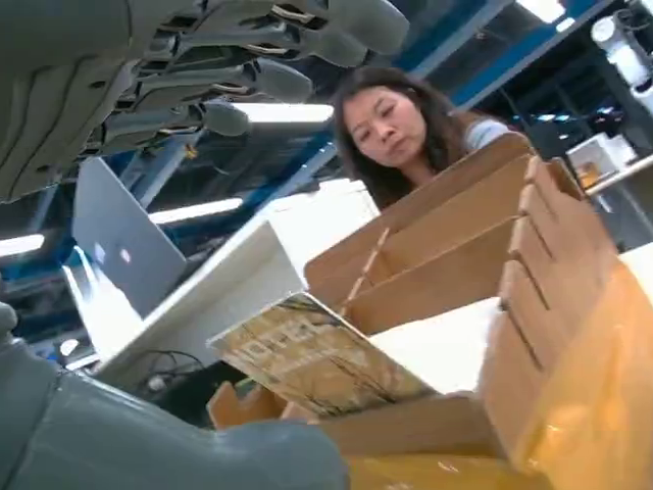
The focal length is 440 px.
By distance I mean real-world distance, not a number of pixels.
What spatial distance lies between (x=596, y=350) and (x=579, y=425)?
0.04 meters

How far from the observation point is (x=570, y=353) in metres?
0.13

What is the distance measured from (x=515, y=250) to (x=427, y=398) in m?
0.06

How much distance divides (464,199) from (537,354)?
0.11 metres

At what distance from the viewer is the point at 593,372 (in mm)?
134

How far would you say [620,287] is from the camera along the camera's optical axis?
18.3 cm

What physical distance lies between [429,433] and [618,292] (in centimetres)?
11.8

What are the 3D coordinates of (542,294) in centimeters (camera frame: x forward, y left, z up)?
(13.2, -6.4, -1.5)

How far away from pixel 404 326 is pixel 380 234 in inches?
2.97

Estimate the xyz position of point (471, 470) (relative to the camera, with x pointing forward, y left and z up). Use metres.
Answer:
(0.101, -0.033, -0.052)

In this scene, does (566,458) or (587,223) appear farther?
(587,223)

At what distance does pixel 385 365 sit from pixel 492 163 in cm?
13.7

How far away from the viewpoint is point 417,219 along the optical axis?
0.23 meters

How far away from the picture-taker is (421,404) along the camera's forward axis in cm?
10.8

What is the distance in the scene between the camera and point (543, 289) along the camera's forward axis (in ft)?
0.44

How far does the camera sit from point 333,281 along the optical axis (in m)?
0.30

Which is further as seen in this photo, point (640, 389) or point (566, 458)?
point (640, 389)

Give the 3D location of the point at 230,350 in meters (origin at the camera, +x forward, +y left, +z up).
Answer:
(0.123, 0.028, -0.030)

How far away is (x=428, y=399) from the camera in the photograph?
0.352 ft

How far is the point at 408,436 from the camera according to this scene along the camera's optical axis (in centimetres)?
11.3
